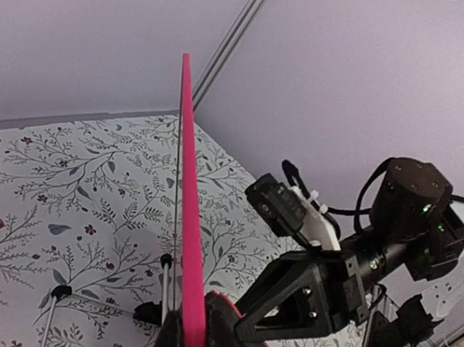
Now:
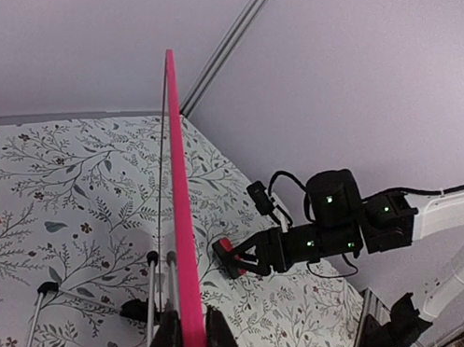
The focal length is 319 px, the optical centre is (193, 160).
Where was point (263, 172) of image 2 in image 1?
[268, 169]
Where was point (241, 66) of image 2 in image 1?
[243, 64]
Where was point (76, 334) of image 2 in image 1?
[81, 336]
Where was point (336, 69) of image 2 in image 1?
[339, 64]
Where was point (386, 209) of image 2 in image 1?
moved
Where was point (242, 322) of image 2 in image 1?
hidden
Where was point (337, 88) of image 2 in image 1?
[340, 83]
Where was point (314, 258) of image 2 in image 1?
moved
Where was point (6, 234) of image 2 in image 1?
[9, 237]
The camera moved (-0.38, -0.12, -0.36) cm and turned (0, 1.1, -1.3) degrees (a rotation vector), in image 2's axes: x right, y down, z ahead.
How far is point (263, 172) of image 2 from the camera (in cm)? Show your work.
Match in image 1: (268, 169)
Lens distortion: small
Without the rotation = (268, 169) rotated by (0, -1.1, 1.3) degrees = (261, 171)
Disparity in x = 261 - 263 = -2 px, too small to triangulate
Estimated depth: about 85.1 cm
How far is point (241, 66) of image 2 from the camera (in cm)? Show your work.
Match in image 1: (243, 64)
Lens distortion: small
Without the rotation = (243, 64) rotated by (0, -1.1, 1.3) degrees = (239, 65)
Disparity in x = 239 - 241 = -2 px, too small to triangulate
Estimated depth: about 84.8 cm
